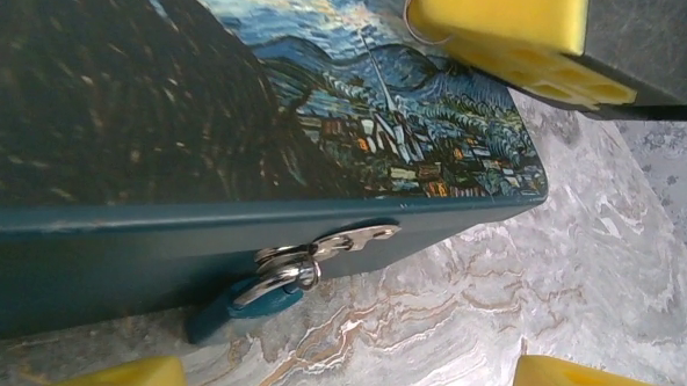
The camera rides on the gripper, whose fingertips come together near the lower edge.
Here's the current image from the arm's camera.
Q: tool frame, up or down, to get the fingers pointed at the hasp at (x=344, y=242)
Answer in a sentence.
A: In the end effector's frame, the vertical direction toward the hasp at (x=344, y=242) is up.
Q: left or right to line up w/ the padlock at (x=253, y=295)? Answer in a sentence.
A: Horizontally, the padlock at (x=253, y=295) is offset from the gripper to the left.
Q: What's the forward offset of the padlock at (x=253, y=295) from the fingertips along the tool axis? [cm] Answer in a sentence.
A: Only counting the approach direction, the padlock at (x=253, y=295) is forward of the fingertip plane by 2.1 centimetres.
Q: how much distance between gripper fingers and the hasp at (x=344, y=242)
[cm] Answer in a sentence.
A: The gap from the gripper tips to the hasp at (x=344, y=242) is around 2.8 centimetres.
